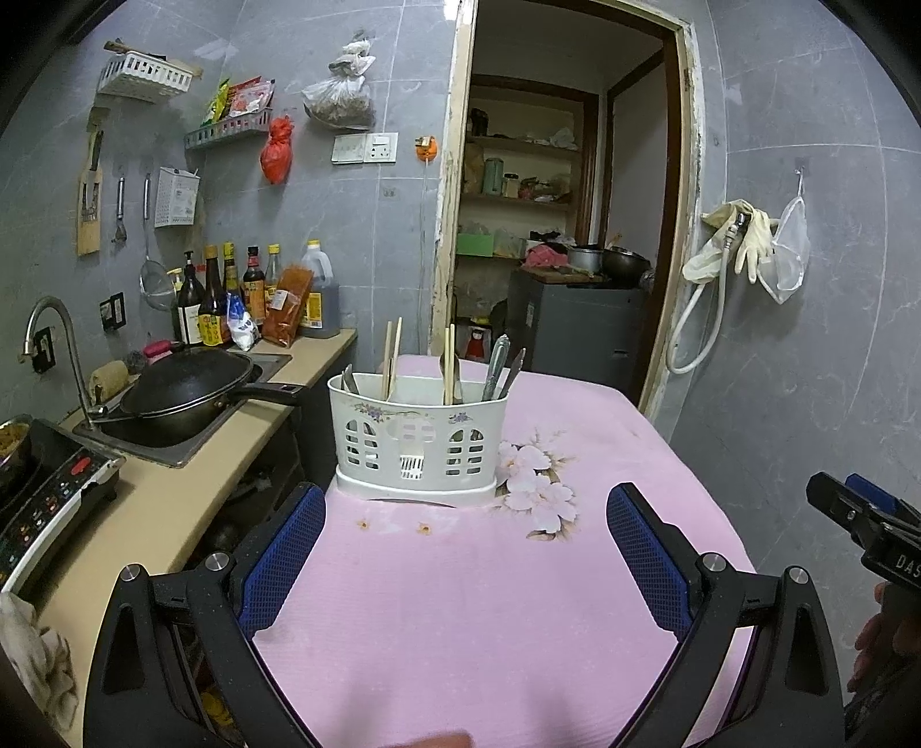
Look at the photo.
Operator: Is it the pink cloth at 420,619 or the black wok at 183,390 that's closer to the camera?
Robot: The pink cloth
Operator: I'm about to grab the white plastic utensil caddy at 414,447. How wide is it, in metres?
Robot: 0.173 metres
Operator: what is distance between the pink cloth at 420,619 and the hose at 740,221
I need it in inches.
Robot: 42.3 inches
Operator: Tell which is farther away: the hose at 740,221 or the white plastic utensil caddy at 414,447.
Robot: The hose
